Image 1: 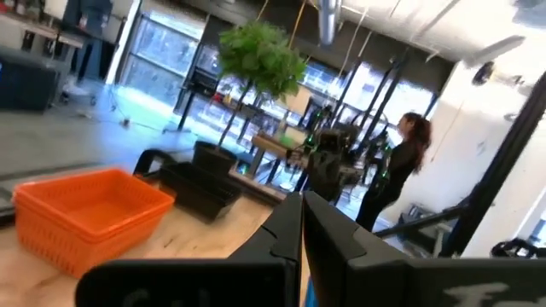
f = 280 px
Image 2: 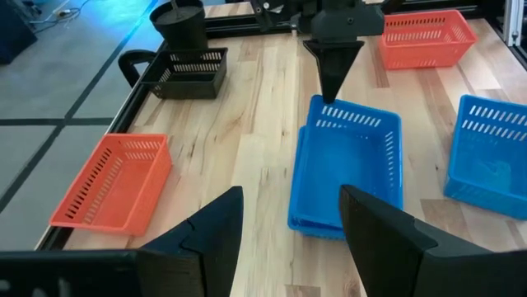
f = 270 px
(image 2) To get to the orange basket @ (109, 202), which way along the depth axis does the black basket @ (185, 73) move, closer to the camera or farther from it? Closer.
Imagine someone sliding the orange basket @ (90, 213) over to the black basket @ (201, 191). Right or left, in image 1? Right.
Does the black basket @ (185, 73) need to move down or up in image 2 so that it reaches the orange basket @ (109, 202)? Down.
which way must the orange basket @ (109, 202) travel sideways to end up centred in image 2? Right.
